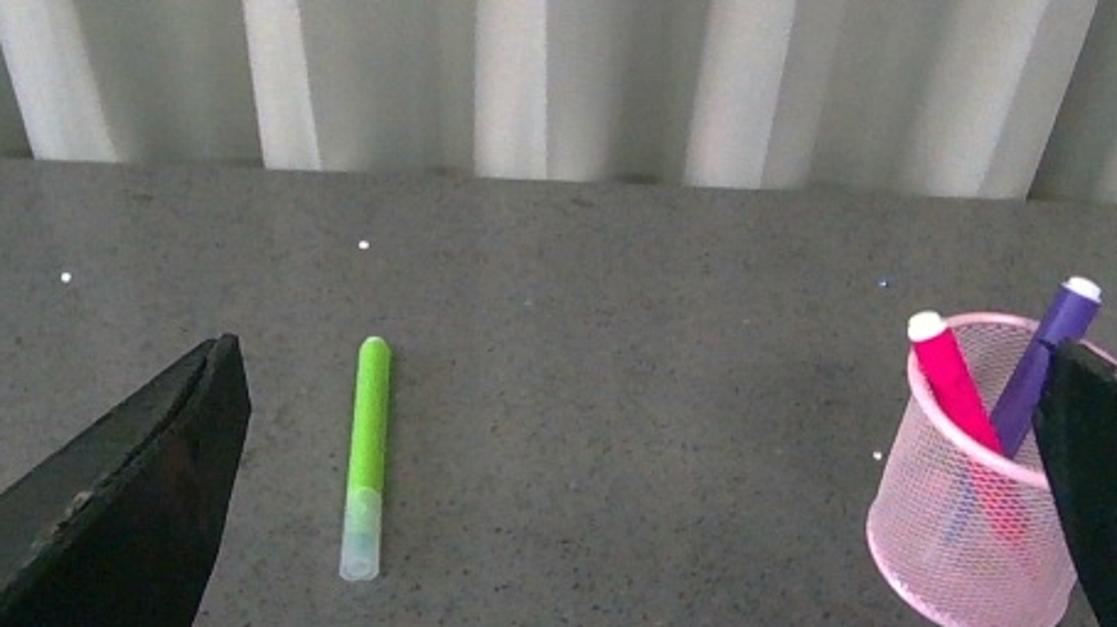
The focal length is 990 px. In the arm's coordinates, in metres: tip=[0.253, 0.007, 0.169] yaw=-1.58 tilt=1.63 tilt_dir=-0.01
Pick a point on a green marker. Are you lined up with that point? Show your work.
Green marker: at (365, 451)
Going straight down, the gripper lands: below the image
Error right in the image ≈ -0.082 m
Error up in the image ≈ 0.258 m
Image right, in the arm's axes = (cos(yaw), sin(yaw)) = (cos(-1.58), sin(-1.58)) = (-0.009, -1.000)
Image up, in the arm's axes = (-sin(yaw), cos(yaw)) = (1.000, -0.009)
Move = error right * image right + error up * image up = -0.082 * (-0.009, -1.000) + 0.258 * (1.000, -0.009) = (0.259, 0.080) m
Target = tip + move = (0.253, 0.007) + (0.259, 0.080) = (0.512, 0.087) m
Distance to move = sqrt(0.259^2 + 0.080^2) = 0.271 m
Lined up (within 0.02 m)? 0.271 >= 0.02, so no
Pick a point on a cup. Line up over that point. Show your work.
Cup: at (958, 549)
Going straight down, the gripper lands: below the image
Error right in the image ≈ 0.157 m
Error up in the image ≈ 0.188 m
Image right, in the arm's axes = (cos(yaw), sin(yaw)) = (cos(-1.58), sin(-1.58)) = (-0.009, -1.000)
Image up, in the arm's axes = (-sin(yaw), cos(yaw)) = (1.000, -0.009)
Move = error right * image right + error up * image up = 0.157 * (-0.009, -1.000) + 0.188 * (1.000, -0.009) = (0.187, -0.159) m
Target = tip + move = (0.253, 0.007) + (0.187, -0.159) = (0.440, -0.152) m
Distance to move = sqrt(0.187^2 + (-0.159)^2) = 0.245 m
Already lined up (within 0.02 m)? 0.245 >= 0.02, so no
